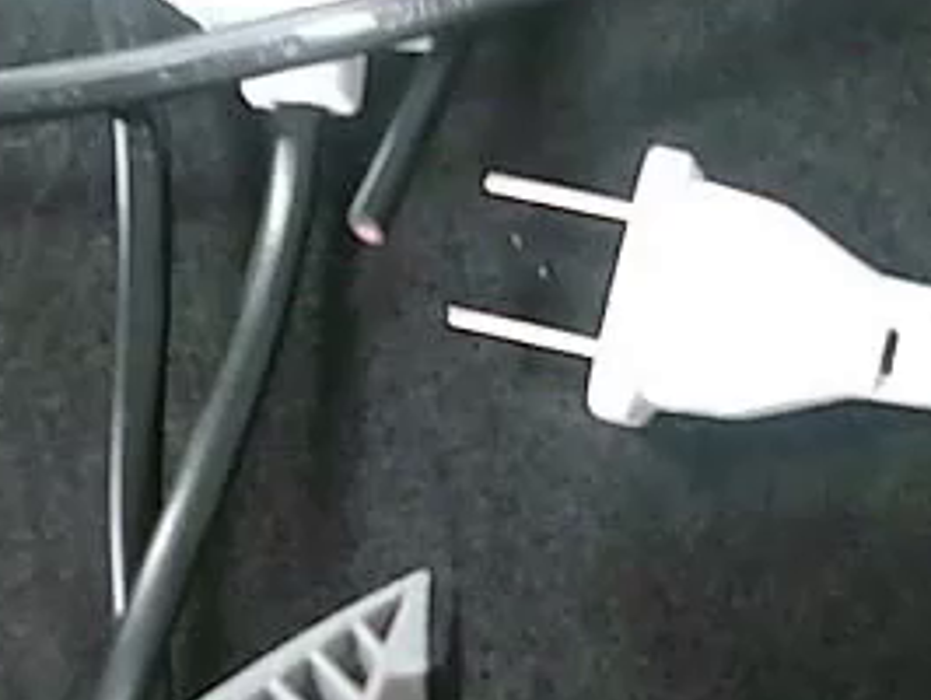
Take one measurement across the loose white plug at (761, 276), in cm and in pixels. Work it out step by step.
Actual span ≈ 1.9 cm
Opposite edges: (761, 197), (761, 418)
Span in pixels = 418 − 197 = 221 px
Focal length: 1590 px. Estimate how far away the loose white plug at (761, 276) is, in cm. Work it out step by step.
Distance = focal length × actual span / span in pixels = 1590 × 1.9 / 221 = 13.7 cm
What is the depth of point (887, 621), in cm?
13.9
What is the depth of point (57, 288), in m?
0.172
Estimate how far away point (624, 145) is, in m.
0.153
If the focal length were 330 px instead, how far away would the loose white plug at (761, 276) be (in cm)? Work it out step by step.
Distance = focal length × actual span / span in pixels = 330 × 1.9 / 221 = 2.8 cm
